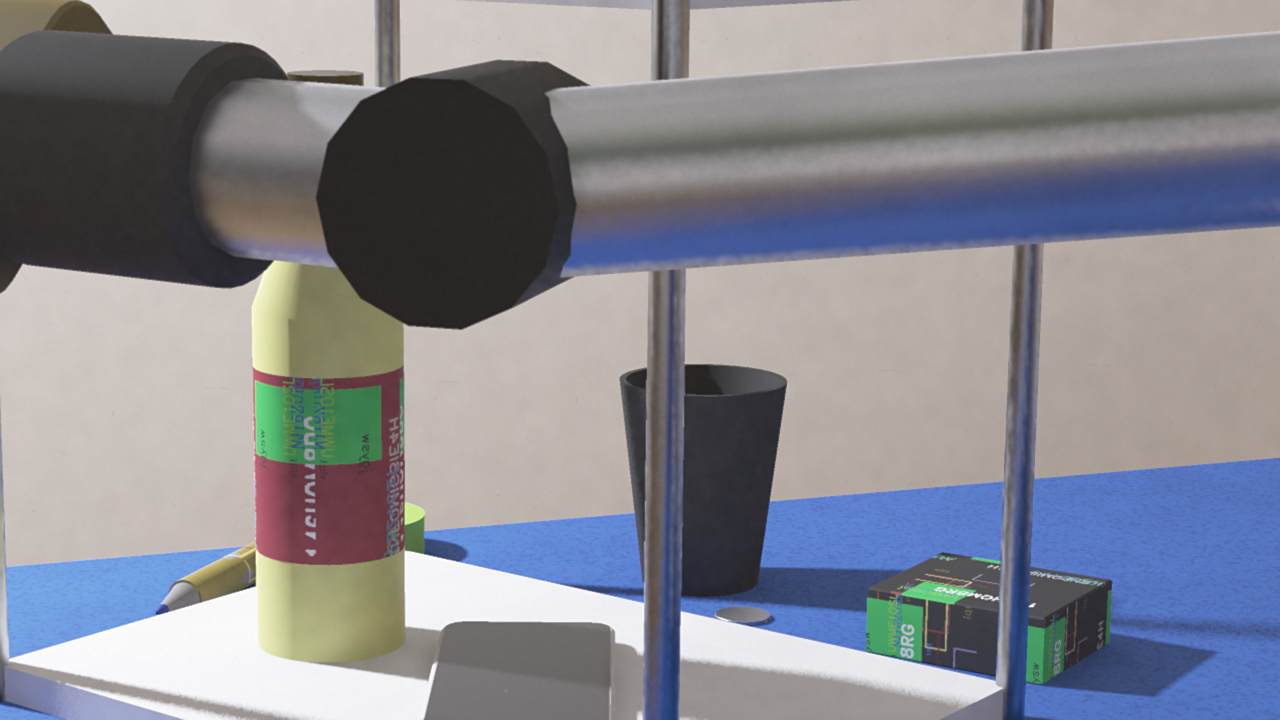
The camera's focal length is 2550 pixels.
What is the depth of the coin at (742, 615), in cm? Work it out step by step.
Actual size ≈ 2.4 cm
Edges: (715, 613), (769, 618)
Size in pixels = √((769 − 715)² + (618 − 613)²) = 54 px
Depth = focal length × actual size / size in pixels = 2550 × 2.4 / 54 = 113.3 cm
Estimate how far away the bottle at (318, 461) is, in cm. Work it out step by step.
Actual size ≈ 5.9 cm
Edges: (254, 462), (404, 460)
Size in pixels = √((404 − 254)² + (462 − 460)²) = 150 px
Depth = focal length × actual size / size in pixels = 2550 × 5.9 / 150 = 100.3 cm
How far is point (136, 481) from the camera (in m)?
3.556
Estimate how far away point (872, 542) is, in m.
1.260
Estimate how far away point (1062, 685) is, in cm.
103.8
